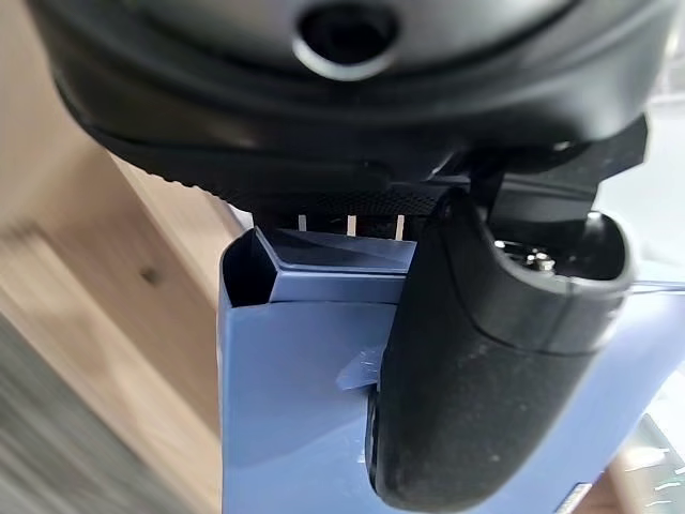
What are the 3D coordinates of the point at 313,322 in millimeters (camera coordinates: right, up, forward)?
(-12, -15, 89)

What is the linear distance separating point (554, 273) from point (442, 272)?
2.1 centimetres

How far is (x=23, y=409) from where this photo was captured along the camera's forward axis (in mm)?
523

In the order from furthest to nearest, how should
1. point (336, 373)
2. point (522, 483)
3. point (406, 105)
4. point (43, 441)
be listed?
point (43, 441) > point (522, 483) > point (336, 373) > point (406, 105)

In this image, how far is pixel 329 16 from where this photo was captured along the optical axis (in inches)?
1.57

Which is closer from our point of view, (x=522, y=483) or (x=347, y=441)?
(x=347, y=441)

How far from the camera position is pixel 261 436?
4.73 inches

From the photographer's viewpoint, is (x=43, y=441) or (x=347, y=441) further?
(x=43, y=441)

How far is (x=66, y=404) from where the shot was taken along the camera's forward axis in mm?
574

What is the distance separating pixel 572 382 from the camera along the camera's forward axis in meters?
0.065

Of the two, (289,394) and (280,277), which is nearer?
(280,277)

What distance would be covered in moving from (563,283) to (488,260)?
13mm

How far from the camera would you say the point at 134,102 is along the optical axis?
0.163 ft

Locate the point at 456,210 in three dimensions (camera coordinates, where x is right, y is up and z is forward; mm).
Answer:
(19, 12, 64)

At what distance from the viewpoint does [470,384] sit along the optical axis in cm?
6.7

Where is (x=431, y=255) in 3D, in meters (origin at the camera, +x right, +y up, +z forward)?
(0.016, 0.003, 0.070)

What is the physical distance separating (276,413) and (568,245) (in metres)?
0.102

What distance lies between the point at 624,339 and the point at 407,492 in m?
0.140

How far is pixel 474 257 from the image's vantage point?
0.060 meters

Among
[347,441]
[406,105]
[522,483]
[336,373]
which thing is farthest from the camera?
[522,483]

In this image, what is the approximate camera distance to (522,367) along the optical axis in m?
0.063

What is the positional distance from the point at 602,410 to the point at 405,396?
0.562ft

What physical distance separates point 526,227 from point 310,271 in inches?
1.94
